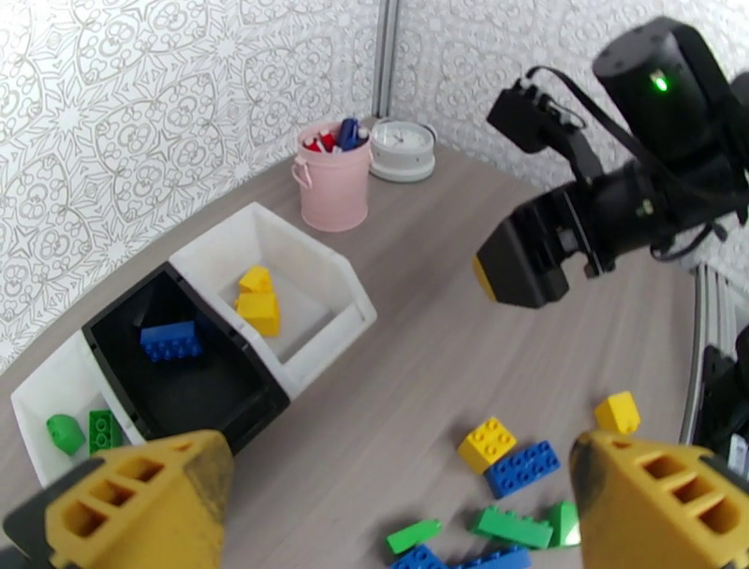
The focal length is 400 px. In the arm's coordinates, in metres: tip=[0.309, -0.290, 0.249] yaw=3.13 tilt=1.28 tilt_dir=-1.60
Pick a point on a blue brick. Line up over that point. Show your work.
Blue brick: pixel (170, 341)
Spot straight below the gripper: (371, 545)
Gap right in the image ≈ -0.205 m
Gap up in the image ≈ 0.162 m
Image right, in the arm's axes = (cos(yaw), sin(yaw)) = (cos(3.13), sin(3.13)) = (-1.000, 0.012)
Image up, in the arm's axes = (-sin(yaw), cos(yaw)) = (-0.012, -1.000)
Move = gap right · image right + gap up · image up = -0.205 · (-1.000, 0.012) + 0.162 · (-0.012, -1.000) = (0.203, -0.164) m
Target = tip + move = (0.309, -0.290) + (0.203, -0.164) = (0.512, -0.454) m
Distance to move = √(0.203² + (-0.164)²) = 0.261 m
Lined up before moving (within 0.02 m)? 0.261 ≥ 0.02, so no
